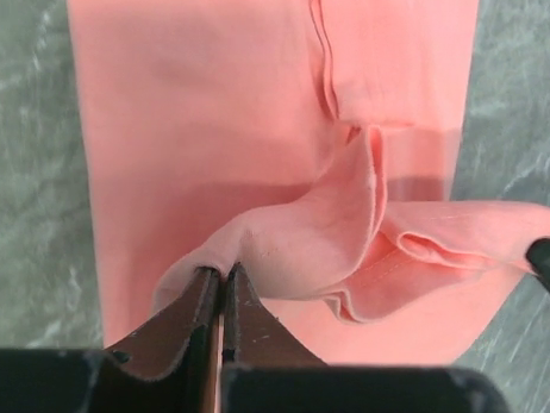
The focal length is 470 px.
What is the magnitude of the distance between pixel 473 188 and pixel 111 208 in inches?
9.93

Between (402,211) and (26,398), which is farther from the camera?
(402,211)

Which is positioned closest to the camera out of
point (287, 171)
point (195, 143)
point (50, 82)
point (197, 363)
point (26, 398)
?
point (26, 398)

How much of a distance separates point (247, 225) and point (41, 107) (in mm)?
89

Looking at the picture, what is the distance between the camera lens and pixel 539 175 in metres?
0.381

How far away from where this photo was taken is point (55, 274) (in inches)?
7.29

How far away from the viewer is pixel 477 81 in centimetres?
30.8

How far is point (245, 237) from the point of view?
159 mm

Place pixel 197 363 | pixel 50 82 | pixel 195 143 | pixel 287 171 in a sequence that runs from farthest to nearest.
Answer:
pixel 287 171 → pixel 195 143 → pixel 50 82 → pixel 197 363

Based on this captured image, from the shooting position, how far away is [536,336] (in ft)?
1.486

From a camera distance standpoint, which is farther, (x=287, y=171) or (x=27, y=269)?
(x=287, y=171)

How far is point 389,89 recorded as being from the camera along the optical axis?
246 millimetres

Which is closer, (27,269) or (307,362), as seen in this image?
(307,362)

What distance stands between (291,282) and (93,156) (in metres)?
0.093

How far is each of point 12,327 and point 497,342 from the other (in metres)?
0.384

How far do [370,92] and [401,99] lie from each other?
0.025m

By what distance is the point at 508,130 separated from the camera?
1.118 feet

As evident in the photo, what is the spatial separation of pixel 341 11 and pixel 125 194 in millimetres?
130

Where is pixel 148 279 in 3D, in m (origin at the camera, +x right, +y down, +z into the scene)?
(-0.057, 0.032, 0.204)

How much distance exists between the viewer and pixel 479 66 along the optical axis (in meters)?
0.305

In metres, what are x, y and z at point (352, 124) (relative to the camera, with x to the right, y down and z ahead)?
(0.039, -0.041, 0.238)

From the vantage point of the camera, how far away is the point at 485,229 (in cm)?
22.0

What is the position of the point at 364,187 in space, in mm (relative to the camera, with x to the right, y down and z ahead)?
(35, -7, 188)
